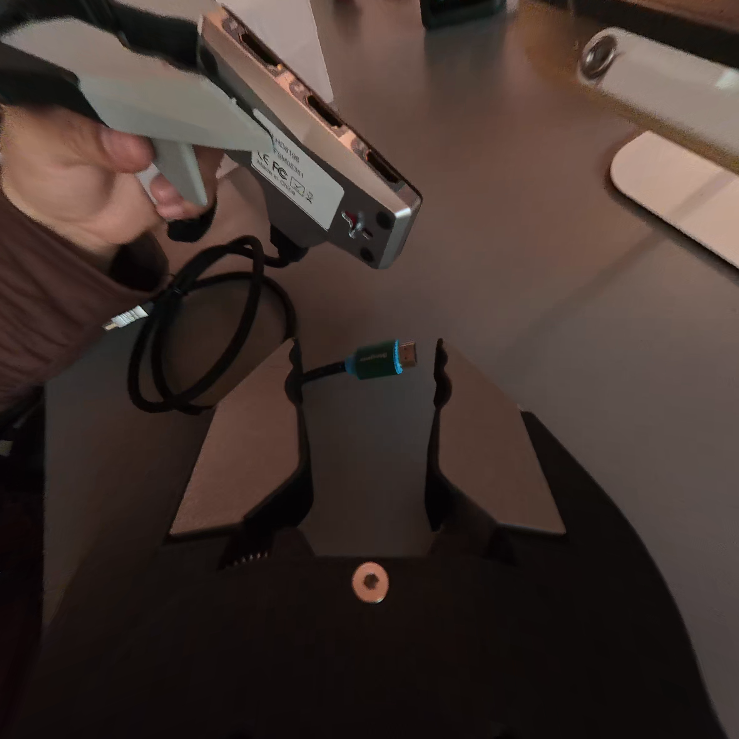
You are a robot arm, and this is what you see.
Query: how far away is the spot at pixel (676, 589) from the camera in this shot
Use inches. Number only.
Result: 5.0
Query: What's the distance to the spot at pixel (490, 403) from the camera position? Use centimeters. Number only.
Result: 9.5
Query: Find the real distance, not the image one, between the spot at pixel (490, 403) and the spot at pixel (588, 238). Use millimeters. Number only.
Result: 162
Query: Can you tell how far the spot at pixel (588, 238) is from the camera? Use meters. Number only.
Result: 0.188
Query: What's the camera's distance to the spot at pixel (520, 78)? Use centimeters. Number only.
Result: 25.1
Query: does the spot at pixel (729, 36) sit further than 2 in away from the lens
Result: yes
